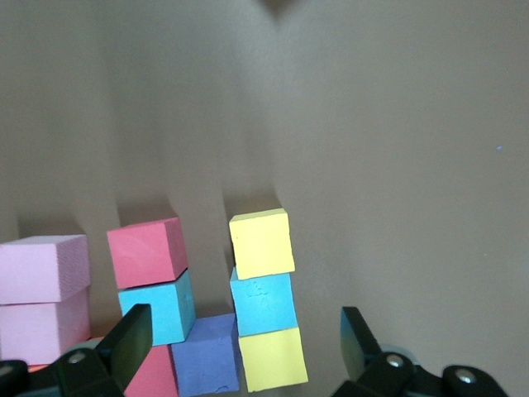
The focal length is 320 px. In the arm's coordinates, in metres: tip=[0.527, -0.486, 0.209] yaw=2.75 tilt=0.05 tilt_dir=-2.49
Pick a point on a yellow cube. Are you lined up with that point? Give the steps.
Yellow cube: pixel (273, 355)
Spot straight below the gripper: (252, 259)
Offset right in the picture ≈ 0.018 m
Offset up in the picture ≈ -0.100 m
Picture right, in the arm's axes = (cos(yaw), sin(yaw)) = (cos(2.75), sin(2.75)) = (-0.924, 0.382)
Picture up, in the arm's axes = (-sin(yaw), cos(yaw)) = (-0.382, -0.924)
Move = offset right × picture right + offset up × picture up = 0.018 × (-0.924, 0.382) + (-0.100) × (-0.382, -0.924) = (0.022, 0.099) m
Target = tip + move = (0.527, -0.486) + (0.022, 0.099) = (0.549, -0.387) m
Length of the move = √(0.022² + 0.099²) = 0.101 m
Lined up (within 0.02 m)? 0.101 ≥ 0.02, so no
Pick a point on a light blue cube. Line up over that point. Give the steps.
Light blue cube: pixel (171, 302)
Spot straight below the gripper: (252, 259)
Offset right in the picture ≈ -0.083 m
Offset up in the picture ≈ -0.043 m
Picture right, in the arm's axes = (cos(yaw), sin(yaw)) = (cos(2.75), sin(2.75)) = (-0.924, 0.382)
Picture up, in the arm's axes = (-sin(yaw), cos(yaw)) = (-0.382, -0.924)
Move = offset right × picture right + offset up × picture up = -0.083 × (-0.924, 0.382) + (-0.043) × (-0.382, -0.924) = (0.093, 0.008) m
Target = tip + move = (0.527, -0.486) + (0.093, 0.008) = (0.620, -0.478) m
Length of the move = √(0.093² + 0.008²) = 0.093 m
Lined up already (within 0.02 m)? 0.093 ≥ 0.02, so no
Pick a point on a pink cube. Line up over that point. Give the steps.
Pink cube: pixel (37, 331)
Spot straight below the gripper: (252, 259)
Offset right in the picture ≈ -0.219 m
Offset up in the picture ≈ -0.071 m
Picture right, in the arm's axes = (cos(yaw), sin(yaw)) = (cos(2.75), sin(2.75)) = (-0.924, 0.382)
Picture up, in the arm's axes = (-sin(yaw), cos(yaw)) = (-0.382, -0.924)
Move = offset right × picture right + offset up × picture up = -0.219 × (-0.924, 0.382) + (-0.071) × (-0.382, -0.924) = (0.229, -0.018) m
Target = tip + move = (0.527, -0.486) + (0.229, -0.018) = (0.756, -0.504) m
Length of the move = √(0.229² + (-0.018)²) = 0.230 m
Lined up already (within 0.02 m)? 0.230 ≥ 0.02, so no
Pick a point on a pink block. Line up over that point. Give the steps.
Pink block: pixel (147, 251)
Spot straight below the gripper: (252, 259)
Offset right in the picture ≈ -0.105 m
Offset up in the picture ≈ 0.008 m
Picture right, in the arm's axes = (cos(yaw), sin(yaw)) = (cos(2.75), sin(2.75)) = (-0.924, 0.382)
Picture up, in the arm's axes = (-sin(yaw), cos(yaw)) = (-0.382, -0.924)
Move = offset right × picture right + offset up × picture up = -0.105 × (-0.924, 0.382) + 0.008 × (-0.382, -0.924) = (0.094, -0.048) m
Target = tip + move = (0.527, -0.486) + (0.094, -0.048) = (0.621, -0.534) m
Length of the move = √(0.094² + (-0.048)²) = 0.106 m
Lined up already (within 0.02 m)? 0.106 ≥ 0.02, so no
